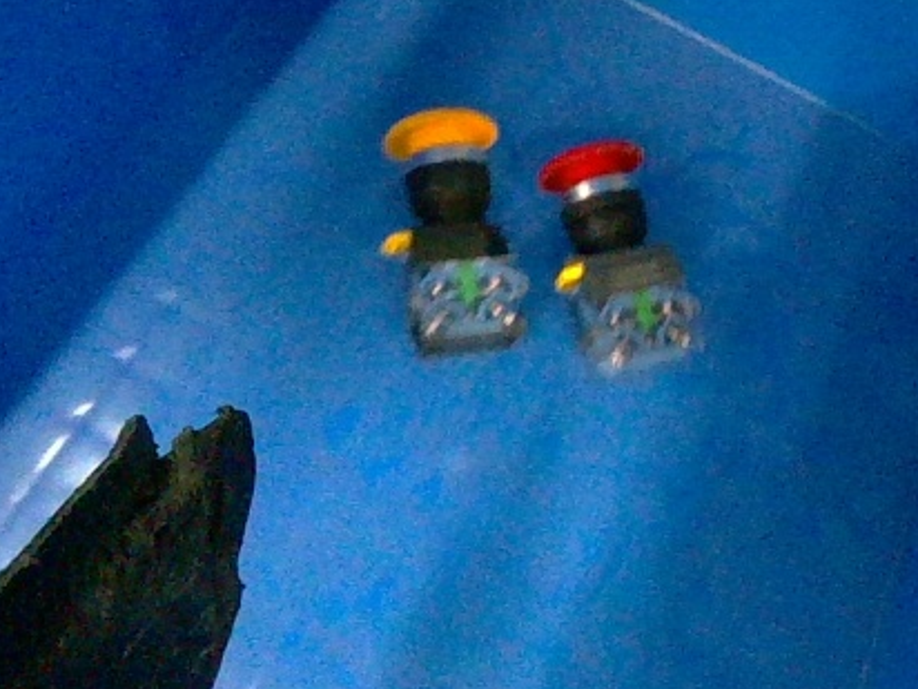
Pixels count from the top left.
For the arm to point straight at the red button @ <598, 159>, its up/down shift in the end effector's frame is 0.068 m down.
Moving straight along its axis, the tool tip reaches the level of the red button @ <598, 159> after 0.228 m.
